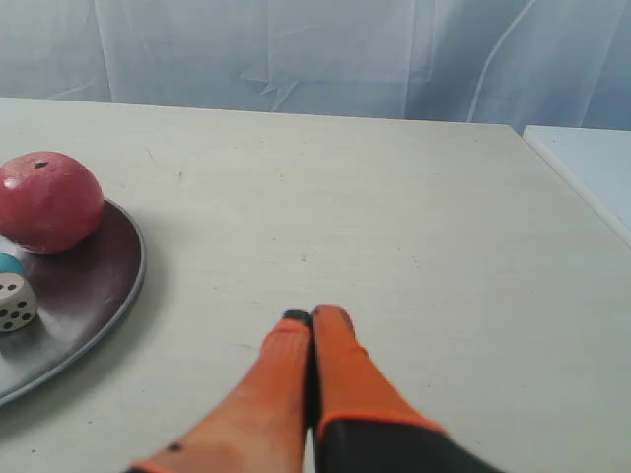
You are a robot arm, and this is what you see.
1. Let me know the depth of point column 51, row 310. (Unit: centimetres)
34.2 centimetres.
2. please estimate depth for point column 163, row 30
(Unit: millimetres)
726 millimetres.
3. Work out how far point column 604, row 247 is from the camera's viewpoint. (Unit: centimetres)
46.3 centimetres.
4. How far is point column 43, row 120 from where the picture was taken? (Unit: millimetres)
588 millimetres.
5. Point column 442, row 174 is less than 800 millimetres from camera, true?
Yes.
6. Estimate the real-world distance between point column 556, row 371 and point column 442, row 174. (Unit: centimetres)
27.0 centimetres.
